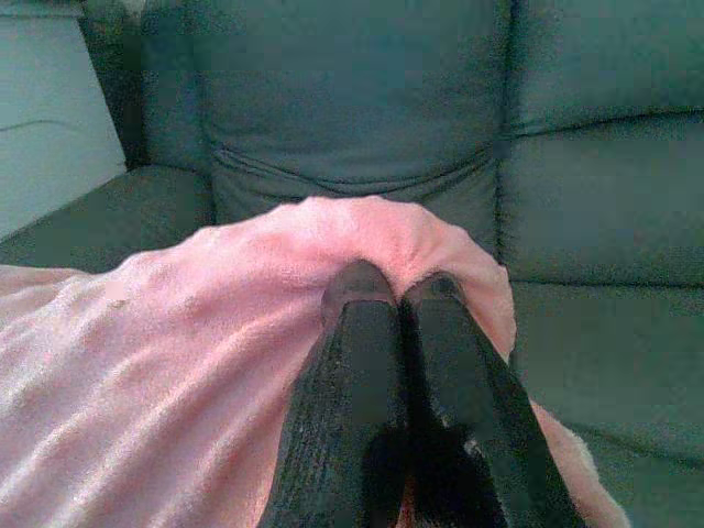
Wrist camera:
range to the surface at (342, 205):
11.7 centimetres.
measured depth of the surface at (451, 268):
10.5 centimetres.
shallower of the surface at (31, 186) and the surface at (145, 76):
The surface at (31, 186).
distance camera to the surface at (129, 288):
11.4 centimetres.
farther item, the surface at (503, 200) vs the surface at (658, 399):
The surface at (503, 200).
